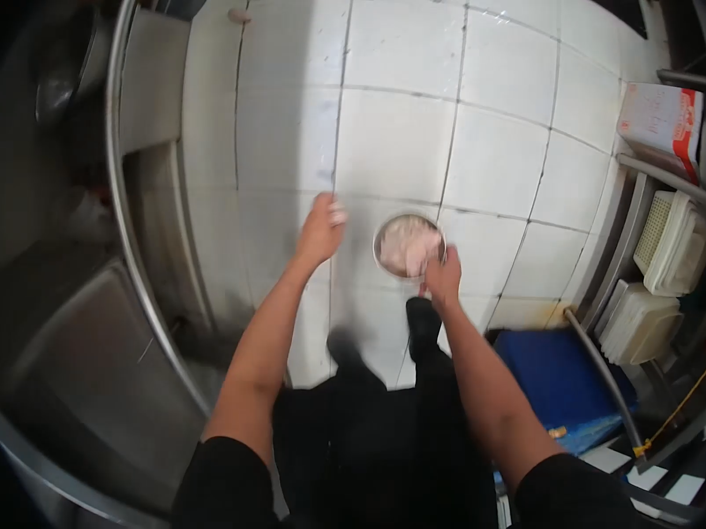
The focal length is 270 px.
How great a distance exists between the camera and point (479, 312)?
0.897m

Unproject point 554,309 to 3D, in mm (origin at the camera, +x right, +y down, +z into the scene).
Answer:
(816, 194, 873)

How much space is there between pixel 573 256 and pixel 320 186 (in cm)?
91.8

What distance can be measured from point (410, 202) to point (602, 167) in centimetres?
70.5

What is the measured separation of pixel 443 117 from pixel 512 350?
0.818 m

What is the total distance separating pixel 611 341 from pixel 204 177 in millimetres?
1479

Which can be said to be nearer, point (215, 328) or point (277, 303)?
point (277, 303)

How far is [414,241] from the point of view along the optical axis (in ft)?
1.805

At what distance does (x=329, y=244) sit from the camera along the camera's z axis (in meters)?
0.499

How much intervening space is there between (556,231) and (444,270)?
0.559 meters

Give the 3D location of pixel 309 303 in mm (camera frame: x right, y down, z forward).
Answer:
(-159, 143, 968)

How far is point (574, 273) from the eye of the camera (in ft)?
2.580

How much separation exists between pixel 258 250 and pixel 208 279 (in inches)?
11.05

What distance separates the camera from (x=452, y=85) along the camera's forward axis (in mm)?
545

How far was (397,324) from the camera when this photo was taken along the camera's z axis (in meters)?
0.900

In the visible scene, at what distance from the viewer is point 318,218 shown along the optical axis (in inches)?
19.80

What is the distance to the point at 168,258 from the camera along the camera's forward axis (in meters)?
0.903

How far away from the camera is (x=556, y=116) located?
53.3 centimetres

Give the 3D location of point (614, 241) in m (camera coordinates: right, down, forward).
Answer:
(0.940, -0.073, 0.632)
